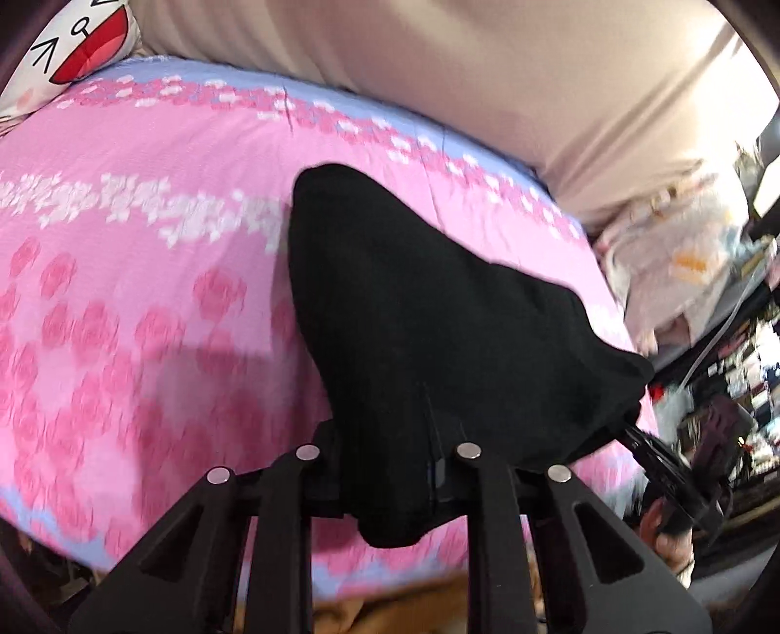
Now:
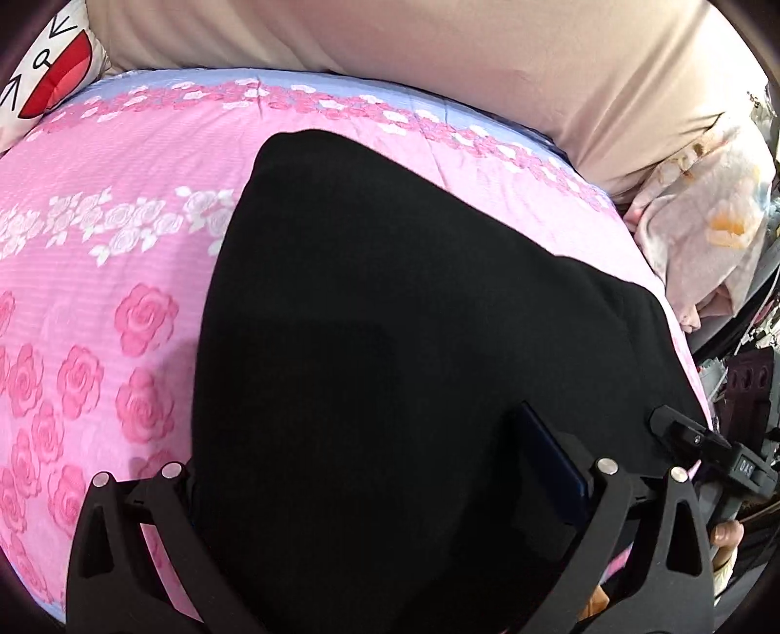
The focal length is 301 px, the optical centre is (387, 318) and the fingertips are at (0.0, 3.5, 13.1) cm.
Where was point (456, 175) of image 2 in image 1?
[446, 206]
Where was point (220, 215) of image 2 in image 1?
[271, 222]
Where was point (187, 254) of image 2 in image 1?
[249, 250]
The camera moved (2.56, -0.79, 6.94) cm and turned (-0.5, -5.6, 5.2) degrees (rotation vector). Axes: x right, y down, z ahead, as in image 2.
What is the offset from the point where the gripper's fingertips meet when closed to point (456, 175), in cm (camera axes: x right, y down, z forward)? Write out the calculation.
Match in image 1: (446, 206)
Lens distortion: too large to triangulate
Depth by eye: about 28.6 cm
Right of the camera: about 7.3 cm
Down from the camera: about -15.0 cm
From the fingertips = (right, down, depth) - fingertips = (7.3, -15.0, 28.6) - (0.0, 3.5, 13.1) = (7.3, -18.5, 15.5) cm
Would closing now pinch that exact spot? no
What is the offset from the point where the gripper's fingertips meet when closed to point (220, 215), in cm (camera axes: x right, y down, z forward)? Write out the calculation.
Match in image 1: (271, 222)
Lens distortion: too large to triangulate
Depth by eye: about 15.6 cm
Right of the camera: about -10.3 cm
Down from the camera: about -6.3 cm
From the fingertips = (right, down, depth) - fingertips = (-10.3, -6.3, 15.6) - (0.0, 3.5, 13.1) = (-10.3, -9.8, 2.5) cm
Would closing now pinch that exact spot? no
